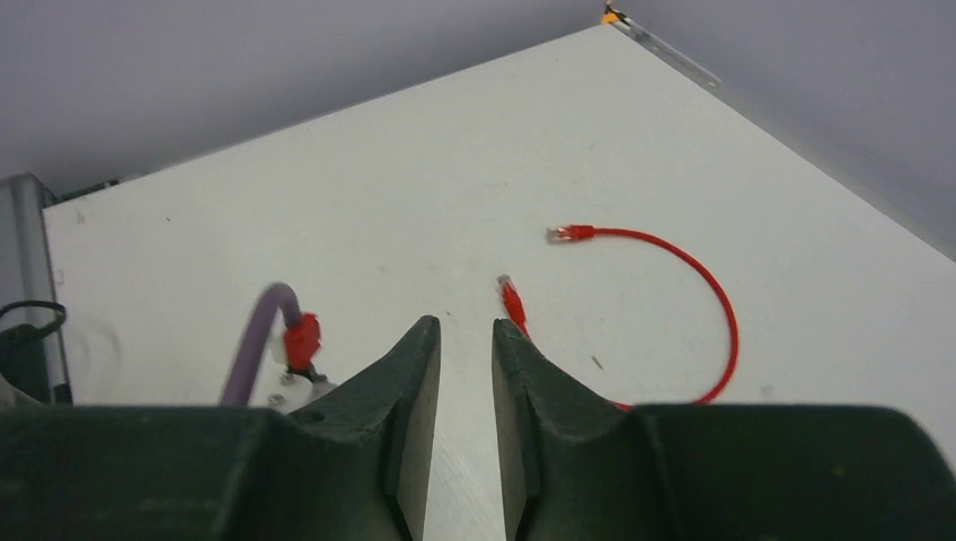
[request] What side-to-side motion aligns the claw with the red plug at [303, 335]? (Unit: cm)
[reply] Left 7.1 cm.
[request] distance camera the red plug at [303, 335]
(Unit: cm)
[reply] About 21.3 cm.
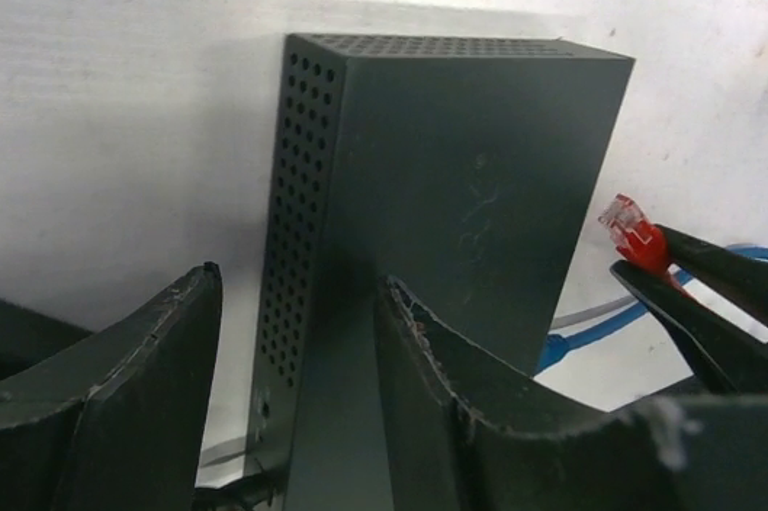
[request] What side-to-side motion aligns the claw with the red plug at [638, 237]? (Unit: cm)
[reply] Right 11.4 cm.
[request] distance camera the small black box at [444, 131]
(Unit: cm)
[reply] About 14.8 cm.
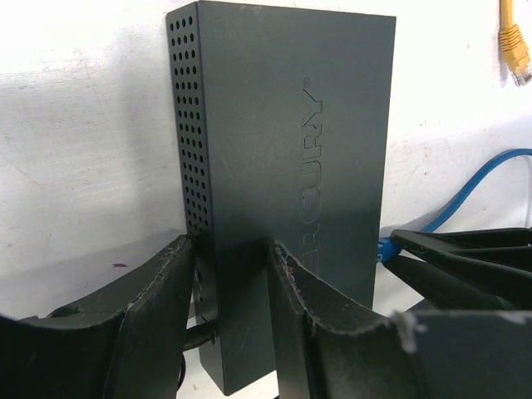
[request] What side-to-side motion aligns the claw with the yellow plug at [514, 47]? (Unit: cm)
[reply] Right 19.7 cm.
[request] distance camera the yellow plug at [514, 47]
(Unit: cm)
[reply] About 25.3 cm.
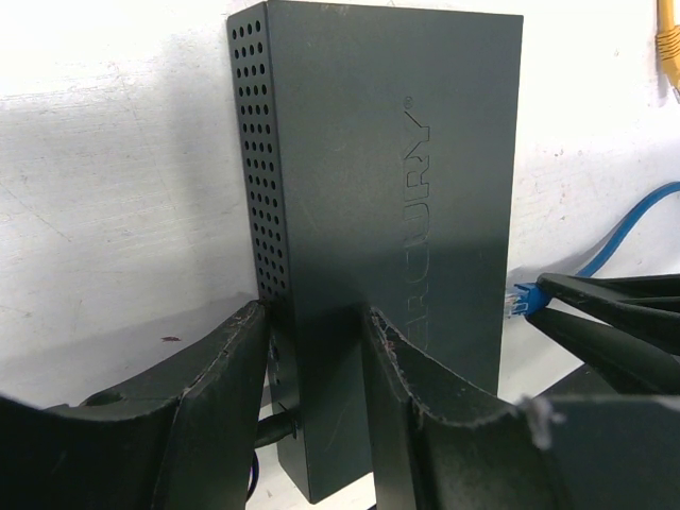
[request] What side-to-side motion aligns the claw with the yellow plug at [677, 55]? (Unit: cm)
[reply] Right 19.6 cm.
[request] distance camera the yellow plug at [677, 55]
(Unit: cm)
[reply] About 25.2 cm.
